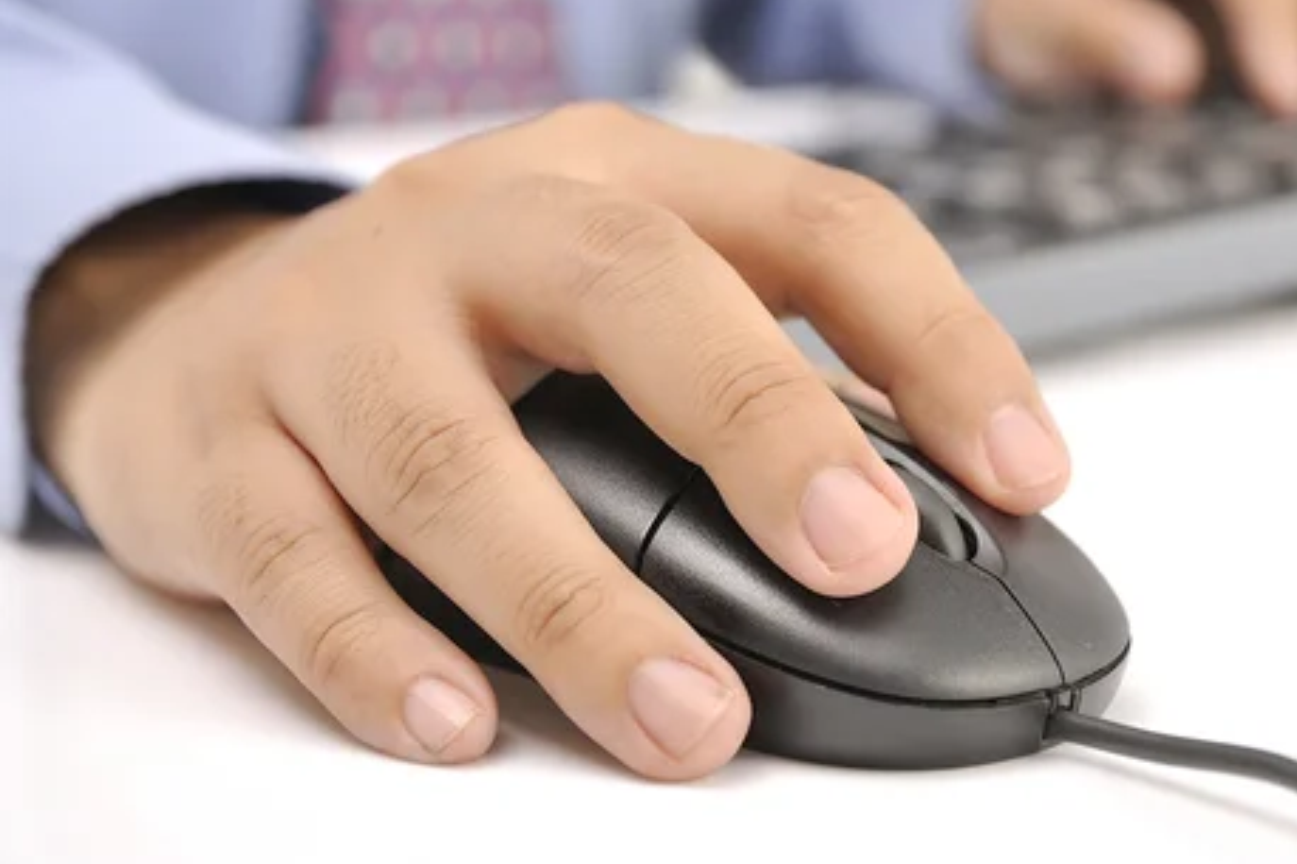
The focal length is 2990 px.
In real life, the black mouse near (839, 652) is about 10.3 cm long.
From the viewpoint of this photo, the black mouse near (839, 652) is 40.4 cm away.
